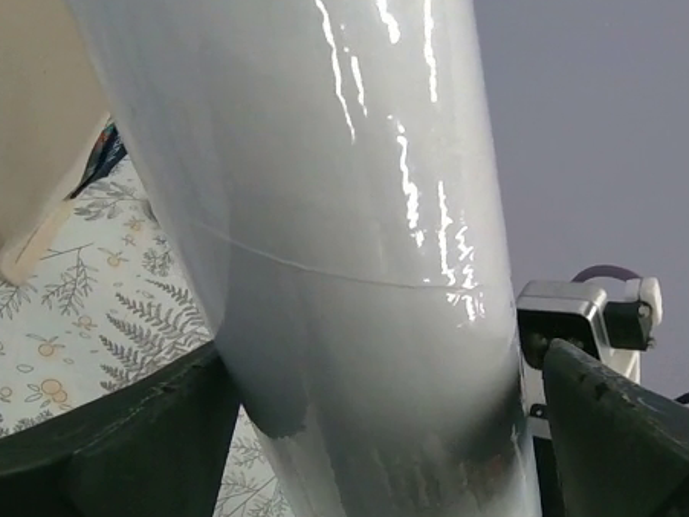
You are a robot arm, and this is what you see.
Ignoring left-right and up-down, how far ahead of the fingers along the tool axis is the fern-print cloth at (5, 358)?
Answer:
roughly 0.101 m
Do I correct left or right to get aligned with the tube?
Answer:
left
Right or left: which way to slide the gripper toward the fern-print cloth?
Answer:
left
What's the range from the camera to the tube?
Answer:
roughly 0.079 m
